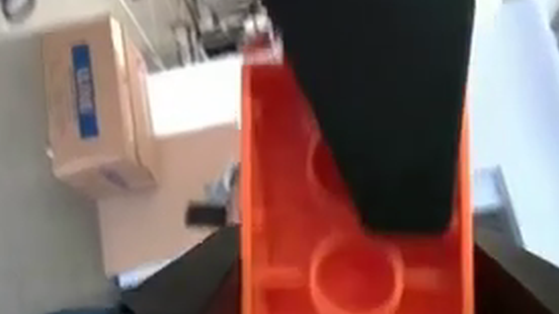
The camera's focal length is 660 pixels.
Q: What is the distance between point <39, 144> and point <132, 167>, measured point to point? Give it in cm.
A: roughly 46.1 cm
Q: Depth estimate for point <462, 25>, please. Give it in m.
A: roughly 0.086 m
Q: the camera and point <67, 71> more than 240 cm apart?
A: yes
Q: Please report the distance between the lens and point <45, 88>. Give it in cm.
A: roughly 320.6 cm
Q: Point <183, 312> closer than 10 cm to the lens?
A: yes
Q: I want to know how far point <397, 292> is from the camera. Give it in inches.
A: roughly 3.6 in
